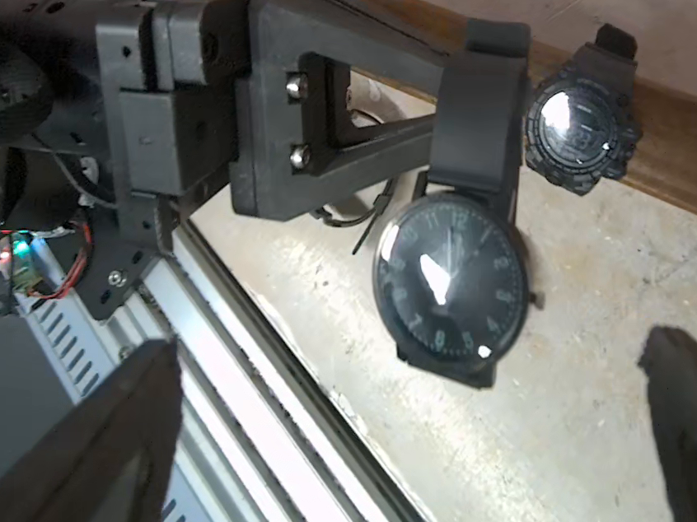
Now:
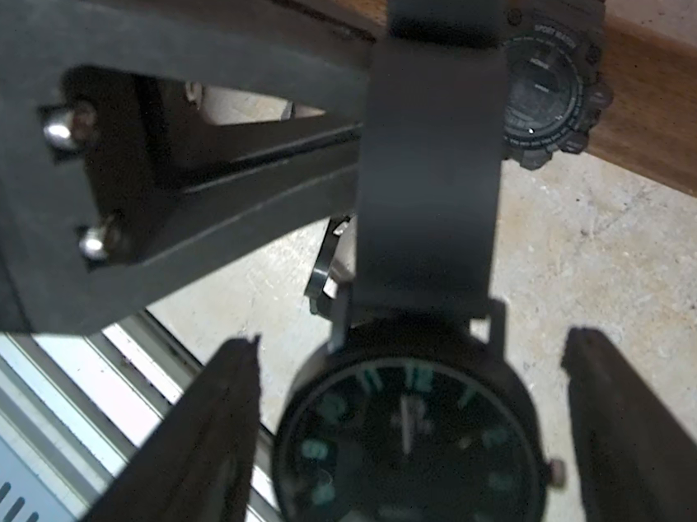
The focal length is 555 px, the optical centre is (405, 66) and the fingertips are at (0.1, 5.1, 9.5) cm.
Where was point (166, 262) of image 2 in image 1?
[331, 177]
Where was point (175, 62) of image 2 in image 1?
[352, 55]
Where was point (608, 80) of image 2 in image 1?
[641, 125]
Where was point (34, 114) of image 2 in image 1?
[284, 75]
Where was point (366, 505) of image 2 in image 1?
[423, 305]
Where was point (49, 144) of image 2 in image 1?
[288, 93]
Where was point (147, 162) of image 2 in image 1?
[324, 130]
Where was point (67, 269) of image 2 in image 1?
[282, 171]
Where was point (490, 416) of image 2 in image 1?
[498, 249]
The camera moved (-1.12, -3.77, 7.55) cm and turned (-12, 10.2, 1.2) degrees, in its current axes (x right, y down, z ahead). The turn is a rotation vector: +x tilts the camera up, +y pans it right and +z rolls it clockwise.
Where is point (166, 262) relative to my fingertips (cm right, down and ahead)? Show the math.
In image 1: (331, 177)
Lens distortion: small
Corrected for the turn = (331, 177) rotated by (12, -10.2, -1.2) degrees = (230, 64)
Parallax in y = 64 - 262 = -198 px
Pixels from centre = 64 - 66 = -2 px
Depth = (focal length * move down - pixels from centre * move ahead) / parallax = (555 * (-3.77) - (-2) * 7.55) / (-198) = (-2092.35 - (-15.1)) / (-198) = -2077.25 / (-198) = 10.5 cm
Right of the camera ≈ -4.6 cm
Down from the camera ≈ 3.5 cm
Offset = (right, down, depth) - fingertips = (-4.6, 3.5, 10.5) - (0.1, 5.1, 9.5) = (-4.7, -1.6, 1.0) cm
Between the fingers? no
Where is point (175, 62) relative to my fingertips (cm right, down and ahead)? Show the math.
In image 1: (352, 55)
Lens distortion: small
Corrected for the turn = (352, 55) rotated by (12, -10.2, -1.2) degrees = (245, -64)
Parallax in y = -64 - 62 = -126 px
Pixels from centre = -64 - 66 = -130 px
Depth = (focal length * move down - pixels from centre * move ahead) / parallax = (555 * (-3.77) - (-130) * 7.55) / (-126) = (-2092.35 - (-981.5)) / (-126) = -1110.85 / (-126) = 8.8 cm
Right of the camera = (x - centre x) * depth / focal length = (175 - 405) * 8.8 / 555 = -3.6 cm
Down from the camera = (y - centre y) * depth / focal length = (62 - 66) * 8.8 / 555 = -0.1 cm
Offset = (right, down, depth) - fingertips = (-3.6, -0.1, 8.8) - (0.1, 5.1, 9.5) = (-3.7, -5.2, -0.7) cm
Between the fingers? no
